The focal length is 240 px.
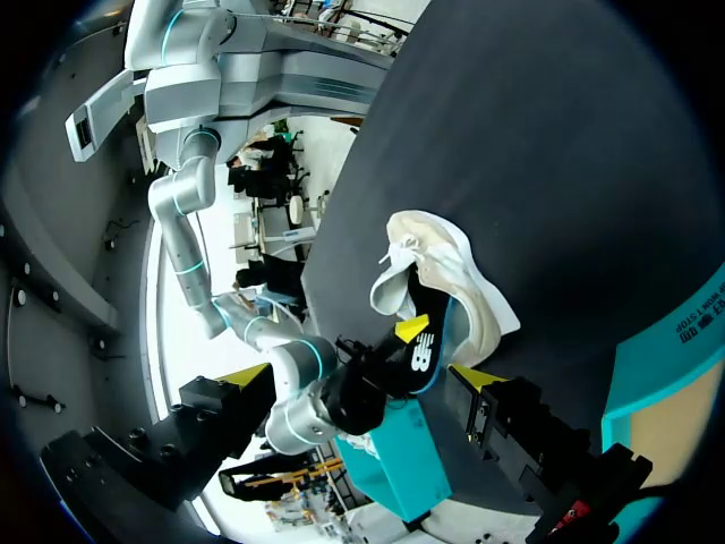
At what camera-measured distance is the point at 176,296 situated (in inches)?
106.32

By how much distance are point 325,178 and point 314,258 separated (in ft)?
6.864

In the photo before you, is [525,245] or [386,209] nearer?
[525,245]

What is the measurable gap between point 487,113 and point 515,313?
28.9 centimetres

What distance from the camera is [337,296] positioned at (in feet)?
2.694

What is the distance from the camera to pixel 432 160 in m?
0.369

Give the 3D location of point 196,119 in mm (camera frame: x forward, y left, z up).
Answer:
(432, 451, 436)

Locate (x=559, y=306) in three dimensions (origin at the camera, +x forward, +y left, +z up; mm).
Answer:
(217, -243, -35)

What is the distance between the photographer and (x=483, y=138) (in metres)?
0.271

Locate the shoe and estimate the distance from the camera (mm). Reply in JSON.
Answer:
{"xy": [453, 278], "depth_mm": 283}

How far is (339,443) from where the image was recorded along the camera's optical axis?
0.676 meters

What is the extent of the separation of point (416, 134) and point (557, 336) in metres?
0.408

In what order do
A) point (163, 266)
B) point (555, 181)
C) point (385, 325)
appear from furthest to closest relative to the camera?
1. point (163, 266)
2. point (385, 325)
3. point (555, 181)

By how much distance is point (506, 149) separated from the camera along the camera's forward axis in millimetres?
244

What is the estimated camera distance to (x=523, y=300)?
264mm

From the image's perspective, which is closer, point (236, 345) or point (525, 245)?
point (525, 245)

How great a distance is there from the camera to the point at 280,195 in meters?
3.374

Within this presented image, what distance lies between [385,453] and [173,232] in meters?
0.713
